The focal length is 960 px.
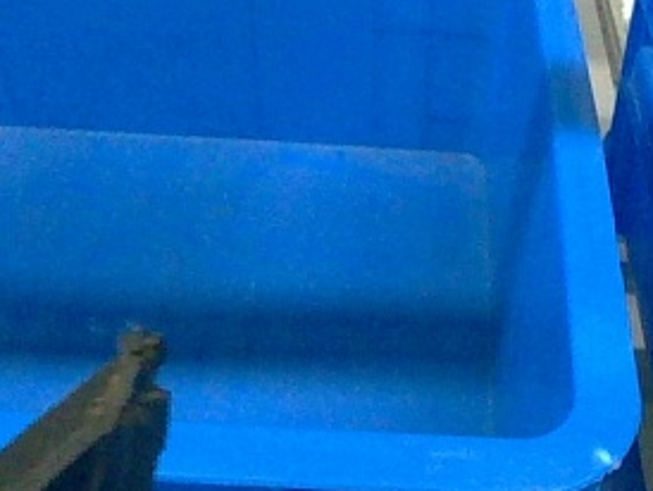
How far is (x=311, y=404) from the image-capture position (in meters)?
0.43

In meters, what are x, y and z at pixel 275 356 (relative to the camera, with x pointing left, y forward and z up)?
(0.022, 0.450, -0.050)

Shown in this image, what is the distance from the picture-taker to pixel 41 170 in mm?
539

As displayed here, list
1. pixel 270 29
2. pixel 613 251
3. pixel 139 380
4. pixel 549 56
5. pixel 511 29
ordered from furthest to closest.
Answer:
pixel 270 29
pixel 511 29
pixel 549 56
pixel 613 251
pixel 139 380

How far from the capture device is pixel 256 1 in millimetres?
483

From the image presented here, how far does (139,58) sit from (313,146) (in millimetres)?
104

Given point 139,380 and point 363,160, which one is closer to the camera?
point 139,380

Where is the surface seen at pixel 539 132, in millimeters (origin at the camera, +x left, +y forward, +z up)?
(-76, 334, 40)

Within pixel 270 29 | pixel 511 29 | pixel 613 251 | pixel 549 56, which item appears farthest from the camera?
pixel 270 29

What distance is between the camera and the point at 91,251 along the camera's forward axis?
499 mm

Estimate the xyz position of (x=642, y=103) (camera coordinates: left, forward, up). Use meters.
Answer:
(-0.131, 0.384, 0.058)

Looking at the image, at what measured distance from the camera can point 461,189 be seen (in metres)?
0.51

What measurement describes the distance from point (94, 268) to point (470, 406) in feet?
0.65

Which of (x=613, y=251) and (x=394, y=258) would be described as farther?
(x=394, y=258)

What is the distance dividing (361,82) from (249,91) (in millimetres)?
62

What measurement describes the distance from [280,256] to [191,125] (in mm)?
105

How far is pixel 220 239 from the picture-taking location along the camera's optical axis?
1.638 feet

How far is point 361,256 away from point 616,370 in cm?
26.6

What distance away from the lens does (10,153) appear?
54.9 cm

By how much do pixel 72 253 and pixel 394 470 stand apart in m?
0.33

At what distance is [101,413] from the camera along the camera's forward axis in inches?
3.56

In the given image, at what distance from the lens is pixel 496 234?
0.47 m
